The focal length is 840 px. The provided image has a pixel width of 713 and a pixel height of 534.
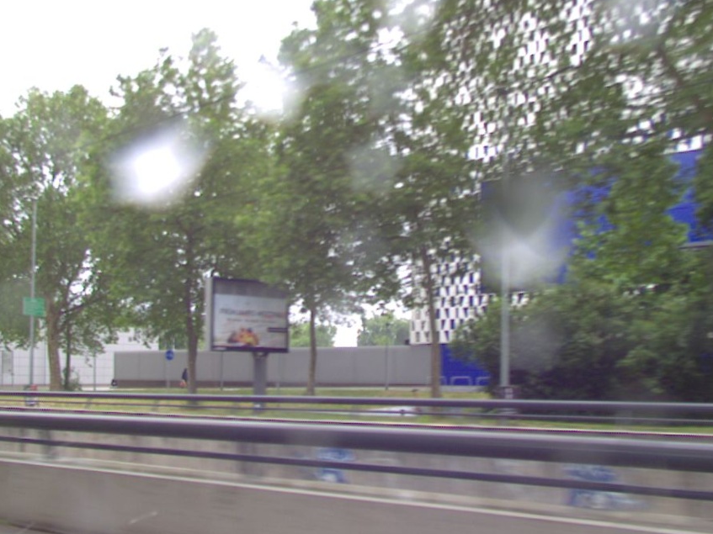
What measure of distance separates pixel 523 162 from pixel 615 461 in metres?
17.6

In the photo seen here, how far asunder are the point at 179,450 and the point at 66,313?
5353 cm

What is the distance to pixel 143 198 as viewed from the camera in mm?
34701

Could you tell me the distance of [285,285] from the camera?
3462 cm

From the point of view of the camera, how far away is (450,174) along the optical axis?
98.4ft

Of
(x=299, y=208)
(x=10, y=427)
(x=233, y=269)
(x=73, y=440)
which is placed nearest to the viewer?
(x=73, y=440)

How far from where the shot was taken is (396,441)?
46.0ft

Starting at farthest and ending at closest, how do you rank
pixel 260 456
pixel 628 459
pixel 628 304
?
pixel 628 304 → pixel 260 456 → pixel 628 459

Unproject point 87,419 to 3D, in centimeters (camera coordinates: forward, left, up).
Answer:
(1886, 622, -339)

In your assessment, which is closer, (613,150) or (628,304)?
(613,150)

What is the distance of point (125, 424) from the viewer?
18.1 meters

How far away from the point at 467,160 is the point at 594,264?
11.7m

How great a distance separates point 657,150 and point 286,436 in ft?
61.3

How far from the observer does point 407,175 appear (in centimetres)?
2898

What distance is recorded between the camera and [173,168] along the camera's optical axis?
40.5m

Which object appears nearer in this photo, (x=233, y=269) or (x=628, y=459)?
(x=628, y=459)

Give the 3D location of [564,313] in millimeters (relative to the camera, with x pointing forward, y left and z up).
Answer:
(36232, -8806, -1961)

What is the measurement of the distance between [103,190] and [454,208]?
15504 mm

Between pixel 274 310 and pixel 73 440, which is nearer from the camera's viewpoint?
pixel 73 440

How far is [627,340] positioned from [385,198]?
17401 mm

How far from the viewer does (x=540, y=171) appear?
28604 millimetres

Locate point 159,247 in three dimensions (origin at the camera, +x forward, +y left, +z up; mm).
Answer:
(39459, 9314, 872)

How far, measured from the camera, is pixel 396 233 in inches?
1204
